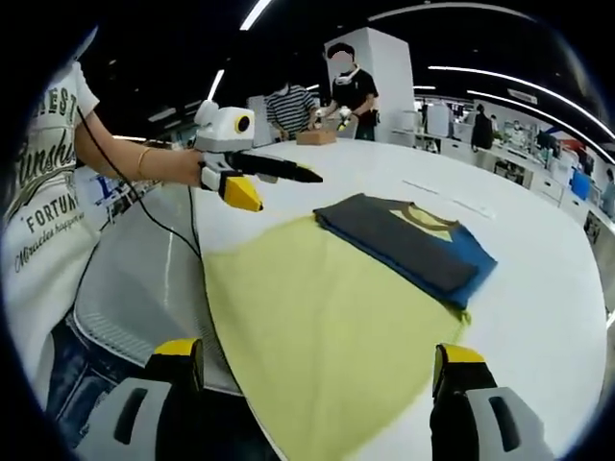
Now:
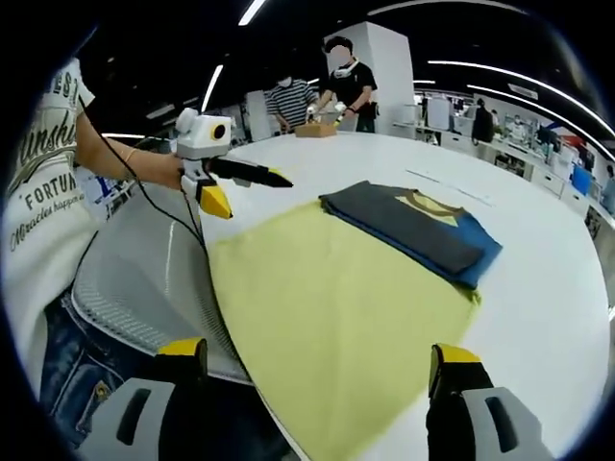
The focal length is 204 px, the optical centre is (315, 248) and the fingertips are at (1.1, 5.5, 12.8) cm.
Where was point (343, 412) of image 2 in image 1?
[329, 423]
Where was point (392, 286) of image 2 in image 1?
[381, 305]
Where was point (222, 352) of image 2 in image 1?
[215, 367]
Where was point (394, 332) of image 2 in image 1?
[381, 351]
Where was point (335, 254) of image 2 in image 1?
[327, 270]
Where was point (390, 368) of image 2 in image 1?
[377, 384]
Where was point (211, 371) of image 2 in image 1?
[206, 383]
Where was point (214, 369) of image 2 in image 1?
[208, 382]
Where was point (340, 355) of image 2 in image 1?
[328, 371]
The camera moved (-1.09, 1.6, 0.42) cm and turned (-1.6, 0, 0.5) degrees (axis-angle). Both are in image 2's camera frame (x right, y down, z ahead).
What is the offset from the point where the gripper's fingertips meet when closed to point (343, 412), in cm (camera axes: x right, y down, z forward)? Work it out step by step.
Match in image 1: (329, 423)
Lens distortion: too large to triangulate
Estimated depth ≈ 12.3 cm
Right of the camera ≈ 2.2 cm
Down from the camera ≈ 13.2 cm
From the fingertips = (right, down, depth) - fingertips = (2.2, 13.2, 12.3) - (1.1, 5.5, 12.8) = (1.1, 7.7, -0.5) cm
Between the fingers? no
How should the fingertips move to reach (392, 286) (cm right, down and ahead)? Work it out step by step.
Match in image 1: (381, 305)
Lens distortion: too large to triangulate
Estimated depth ≈ 21.3 cm
Right of the camera ≈ 8.6 cm
Down from the camera ≈ 4.3 cm
From the fingertips = (right, down, depth) - fingertips = (8.6, 4.3, 21.3) - (1.1, 5.5, 12.8) = (7.5, -1.2, 8.5) cm
Between the fingers? no
